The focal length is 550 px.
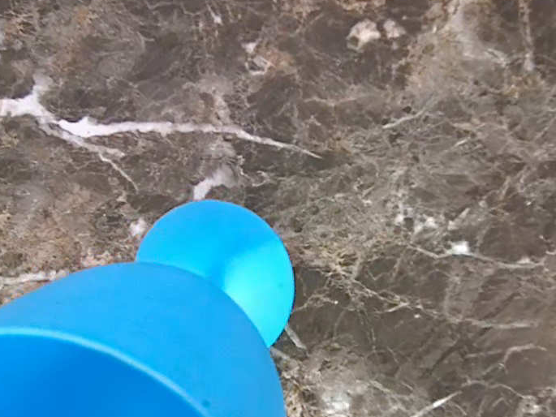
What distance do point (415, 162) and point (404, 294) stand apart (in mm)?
61

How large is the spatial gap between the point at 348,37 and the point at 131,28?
0.359 feet

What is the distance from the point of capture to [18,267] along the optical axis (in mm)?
273

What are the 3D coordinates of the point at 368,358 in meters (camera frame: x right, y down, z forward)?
(0.044, 0.070, 0.264)

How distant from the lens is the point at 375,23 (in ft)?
0.917

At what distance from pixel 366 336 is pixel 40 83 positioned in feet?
0.666

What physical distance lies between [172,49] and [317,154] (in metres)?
0.089

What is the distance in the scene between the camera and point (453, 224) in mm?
269

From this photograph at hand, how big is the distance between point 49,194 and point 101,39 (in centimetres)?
7.8

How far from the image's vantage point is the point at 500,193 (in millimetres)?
270

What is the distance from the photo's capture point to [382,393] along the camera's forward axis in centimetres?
26.2

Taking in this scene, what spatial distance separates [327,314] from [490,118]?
12.1 cm

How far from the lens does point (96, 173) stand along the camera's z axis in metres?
0.277

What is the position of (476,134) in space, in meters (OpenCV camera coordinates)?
(0.098, -0.033, 0.273)

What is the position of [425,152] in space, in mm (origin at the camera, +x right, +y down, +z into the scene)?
(73, -25, 273)

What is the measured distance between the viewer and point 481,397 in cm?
26.1

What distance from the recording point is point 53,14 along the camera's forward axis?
0.935 ft

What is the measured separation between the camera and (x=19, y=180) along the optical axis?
27.7cm
